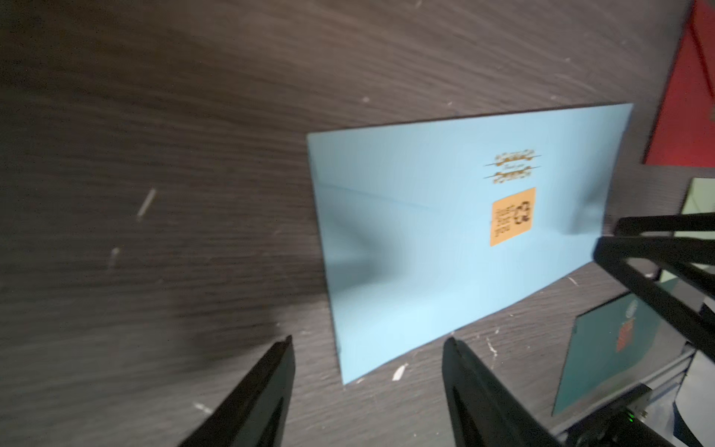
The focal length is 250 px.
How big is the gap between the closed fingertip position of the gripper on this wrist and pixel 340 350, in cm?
2.7

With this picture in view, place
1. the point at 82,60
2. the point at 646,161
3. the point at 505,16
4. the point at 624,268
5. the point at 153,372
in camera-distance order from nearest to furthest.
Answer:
the point at 82,60
the point at 153,372
the point at 505,16
the point at 624,268
the point at 646,161

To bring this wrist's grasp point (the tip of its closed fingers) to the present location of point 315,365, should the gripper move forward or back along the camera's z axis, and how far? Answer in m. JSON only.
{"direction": "forward", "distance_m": 0.019}

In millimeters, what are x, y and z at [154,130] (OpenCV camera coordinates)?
(-60, -23, 71)

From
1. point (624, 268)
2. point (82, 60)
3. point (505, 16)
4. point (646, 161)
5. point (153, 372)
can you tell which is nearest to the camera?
point (82, 60)

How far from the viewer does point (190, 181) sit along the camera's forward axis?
78 millimetres

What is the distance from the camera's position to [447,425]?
172 millimetres

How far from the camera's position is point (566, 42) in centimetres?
13.1

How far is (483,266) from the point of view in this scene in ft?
0.48

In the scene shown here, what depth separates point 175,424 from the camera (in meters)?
0.09

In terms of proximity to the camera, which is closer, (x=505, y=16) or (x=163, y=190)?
(x=163, y=190)

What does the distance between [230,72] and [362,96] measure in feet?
0.14

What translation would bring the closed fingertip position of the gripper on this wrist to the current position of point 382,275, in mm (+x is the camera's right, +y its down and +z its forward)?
(9, -24, 23)

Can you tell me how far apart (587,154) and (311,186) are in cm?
18.2

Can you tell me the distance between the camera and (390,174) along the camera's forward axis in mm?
107

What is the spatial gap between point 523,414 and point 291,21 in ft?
0.40

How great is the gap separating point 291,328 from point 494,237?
4.66 inches

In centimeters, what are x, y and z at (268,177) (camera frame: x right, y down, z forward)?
(-3.3, -1.3, 8.7)

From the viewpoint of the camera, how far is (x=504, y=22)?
0.368 feet

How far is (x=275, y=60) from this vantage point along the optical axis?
0.261 ft

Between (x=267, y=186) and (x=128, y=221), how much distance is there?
4.0 cm

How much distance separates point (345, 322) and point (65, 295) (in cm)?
9.2

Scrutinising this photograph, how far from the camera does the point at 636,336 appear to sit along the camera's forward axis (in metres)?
0.29

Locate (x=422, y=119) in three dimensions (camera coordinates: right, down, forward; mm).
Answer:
(25, -39, 107)

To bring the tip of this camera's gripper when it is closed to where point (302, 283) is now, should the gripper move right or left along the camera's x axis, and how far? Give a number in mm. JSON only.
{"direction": "left", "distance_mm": 24}

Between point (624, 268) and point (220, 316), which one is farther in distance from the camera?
point (624, 268)

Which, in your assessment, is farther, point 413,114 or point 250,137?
point 413,114
